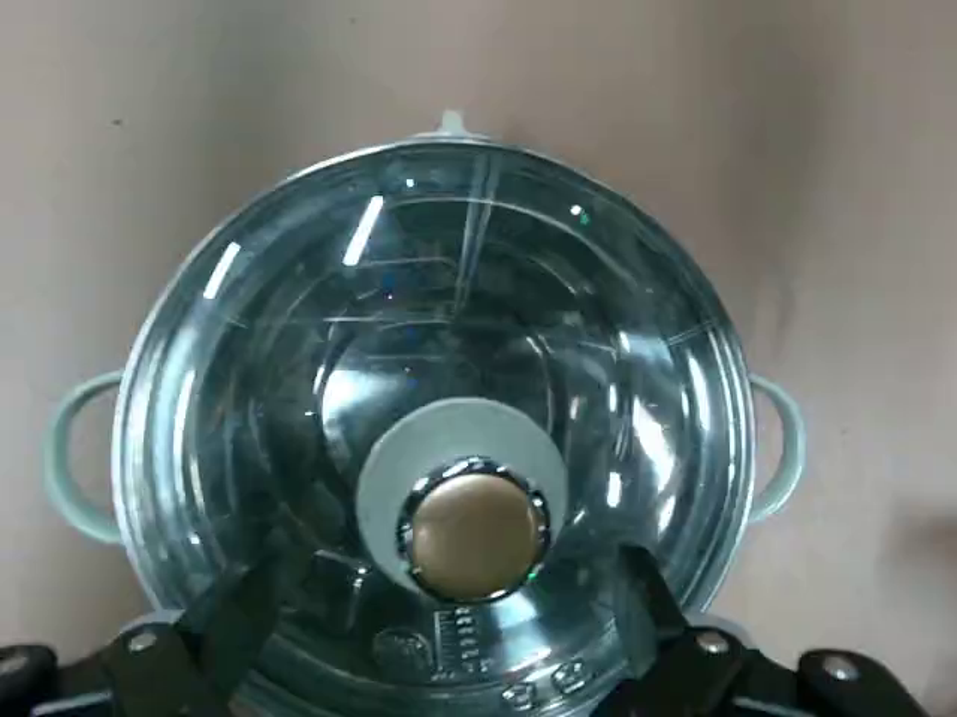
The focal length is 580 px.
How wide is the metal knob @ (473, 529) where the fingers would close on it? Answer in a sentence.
The physical width of the metal knob @ (473, 529) comes out to 1.6 in.
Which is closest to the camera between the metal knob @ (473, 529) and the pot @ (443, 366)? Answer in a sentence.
Of the metal knob @ (473, 529) and the pot @ (443, 366), the lower depth value goes to the metal knob.
